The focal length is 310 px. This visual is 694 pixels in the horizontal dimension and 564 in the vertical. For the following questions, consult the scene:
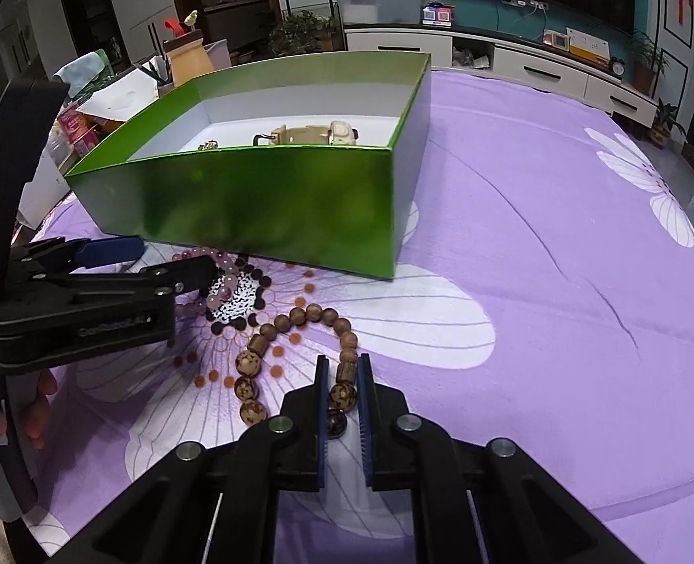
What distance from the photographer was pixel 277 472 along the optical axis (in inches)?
2.47

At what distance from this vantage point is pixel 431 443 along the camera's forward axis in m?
0.067

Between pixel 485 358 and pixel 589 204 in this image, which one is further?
pixel 589 204

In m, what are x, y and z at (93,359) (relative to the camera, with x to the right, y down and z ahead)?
(-0.165, 0.050, 0.144)

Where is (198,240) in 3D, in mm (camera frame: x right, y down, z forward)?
(-97, -27, 182)

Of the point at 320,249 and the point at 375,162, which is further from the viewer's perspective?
the point at 320,249

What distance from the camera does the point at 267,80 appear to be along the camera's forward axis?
271 mm

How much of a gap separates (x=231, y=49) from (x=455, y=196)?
3540mm

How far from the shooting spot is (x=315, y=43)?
151.2 cm

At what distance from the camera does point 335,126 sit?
0.183 metres

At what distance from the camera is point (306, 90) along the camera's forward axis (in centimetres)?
27.3

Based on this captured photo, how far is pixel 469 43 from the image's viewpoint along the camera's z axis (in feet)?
4.106

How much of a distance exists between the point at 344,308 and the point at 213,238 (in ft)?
0.304

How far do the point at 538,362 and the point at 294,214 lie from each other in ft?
0.441

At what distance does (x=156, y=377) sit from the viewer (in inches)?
5.32

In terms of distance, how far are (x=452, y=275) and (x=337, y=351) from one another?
73 millimetres

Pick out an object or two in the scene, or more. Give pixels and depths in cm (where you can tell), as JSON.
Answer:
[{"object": "brown wooden bracelet", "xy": [300, 316]}, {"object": "green box", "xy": [250, 202], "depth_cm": 13.8}, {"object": "pink bead bracelet", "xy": [222, 262]}]

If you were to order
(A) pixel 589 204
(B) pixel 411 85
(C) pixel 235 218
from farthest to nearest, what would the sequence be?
1. (B) pixel 411 85
2. (A) pixel 589 204
3. (C) pixel 235 218
